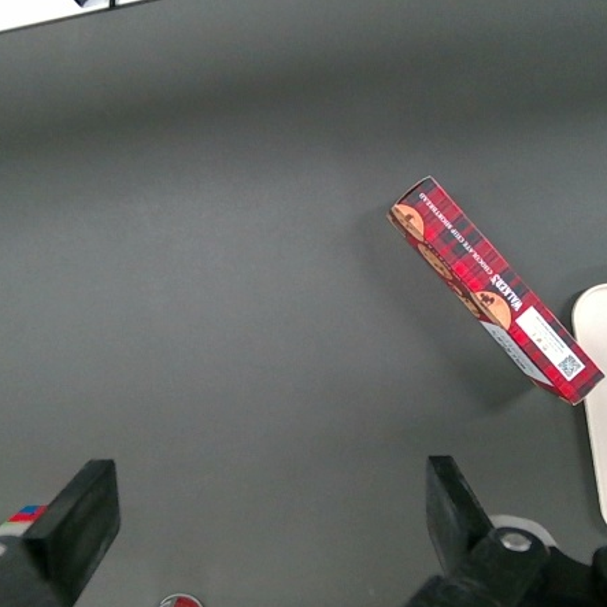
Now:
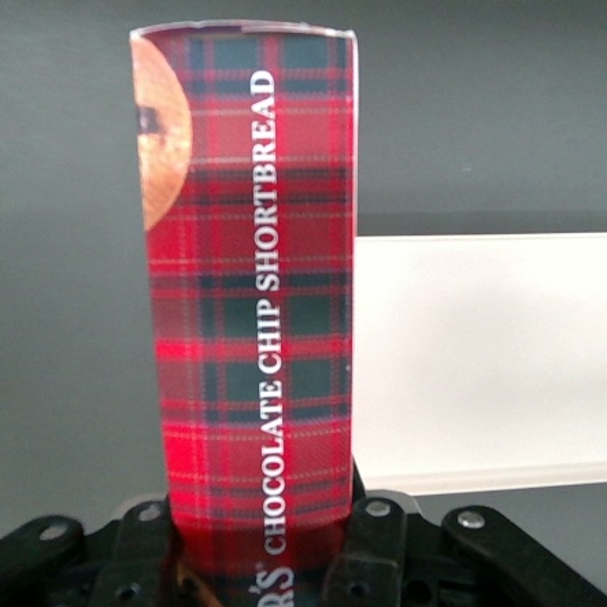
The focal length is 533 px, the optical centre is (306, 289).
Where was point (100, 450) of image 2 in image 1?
[395, 508]
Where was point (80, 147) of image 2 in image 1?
[364, 245]
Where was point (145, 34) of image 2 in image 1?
moved
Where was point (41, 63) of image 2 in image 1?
[333, 187]
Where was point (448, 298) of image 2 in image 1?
out of view
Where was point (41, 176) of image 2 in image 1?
[335, 271]
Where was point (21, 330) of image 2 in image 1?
[324, 402]
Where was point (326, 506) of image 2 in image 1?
moved
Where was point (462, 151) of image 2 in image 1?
out of view
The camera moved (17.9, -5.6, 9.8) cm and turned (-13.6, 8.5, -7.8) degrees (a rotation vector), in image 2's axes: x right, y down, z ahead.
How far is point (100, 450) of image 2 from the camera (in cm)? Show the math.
Match in image 1: (395, 508)
Lens distortion: small
With the camera's turn undone = (395, 508) rotated by (13.6, -8.5, 7.8) degrees = (292, 374)
Shift in x = 292 - 100 = 192 px
Pixels from centre = 292 - 306 = -14 px
Depth = (focal length * move right - pixels from centre * move ahead) / shift = (533 * 17.9 - (-14) * 9.8) / 192 = (9540.7 - (-137.2)) / 192 = 9677.9 / 192 = 50.4 cm
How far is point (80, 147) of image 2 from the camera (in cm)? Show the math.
Match in image 1: (364, 245)
Lens distortion: small
With the camera's turn undone = (364, 245) rotated by (13.6, -8.5, 7.8) degrees = (300, 117)
Shift in x = 300 - 80 = 220 px
Pixels from centre = 300 - 306 = -6 px
Depth = (focal length * move right - pixels from centre * move ahead) / shift = (533 * 17.9 - (-6) * 9.8) / 220 = (9540.7 - (-58.8)) / 220 = 9599.5 / 220 = 43.6 cm
